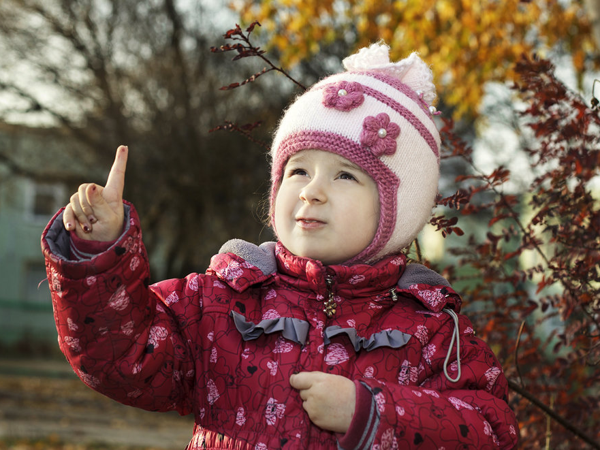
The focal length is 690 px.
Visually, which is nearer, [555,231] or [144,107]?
[555,231]

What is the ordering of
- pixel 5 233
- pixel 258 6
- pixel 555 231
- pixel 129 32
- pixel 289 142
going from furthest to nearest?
pixel 5 233 > pixel 129 32 > pixel 258 6 > pixel 555 231 > pixel 289 142

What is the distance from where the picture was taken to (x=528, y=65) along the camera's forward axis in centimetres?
277

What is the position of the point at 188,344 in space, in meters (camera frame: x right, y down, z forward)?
(-0.31, 0.34, 1.94)

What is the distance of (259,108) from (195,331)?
9465 mm

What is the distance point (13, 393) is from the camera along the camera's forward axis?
13.1 metres

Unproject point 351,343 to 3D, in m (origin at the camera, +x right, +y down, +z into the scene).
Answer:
(0.14, 0.33, 1.92)

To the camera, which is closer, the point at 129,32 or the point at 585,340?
the point at 585,340

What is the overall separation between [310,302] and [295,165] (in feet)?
1.42

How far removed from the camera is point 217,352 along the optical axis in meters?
1.91

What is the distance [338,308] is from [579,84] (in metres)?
6.76

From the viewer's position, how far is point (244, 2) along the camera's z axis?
28.7 ft

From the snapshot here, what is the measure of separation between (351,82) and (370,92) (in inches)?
2.8

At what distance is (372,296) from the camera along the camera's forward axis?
6.71 feet

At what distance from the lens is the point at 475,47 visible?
6.85 m

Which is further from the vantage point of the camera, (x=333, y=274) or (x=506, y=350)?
(x=506, y=350)

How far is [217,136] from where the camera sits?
11.4 metres

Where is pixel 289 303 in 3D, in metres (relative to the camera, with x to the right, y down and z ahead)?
(-0.03, 0.23, 1.99)

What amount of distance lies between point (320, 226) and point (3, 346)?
66.7ft

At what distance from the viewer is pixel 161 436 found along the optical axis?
9984mm

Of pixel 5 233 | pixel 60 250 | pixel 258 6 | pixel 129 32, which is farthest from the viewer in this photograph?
pixel 5 233

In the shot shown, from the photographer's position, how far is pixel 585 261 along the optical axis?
2479 millimetres

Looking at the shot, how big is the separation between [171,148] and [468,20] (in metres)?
5.97
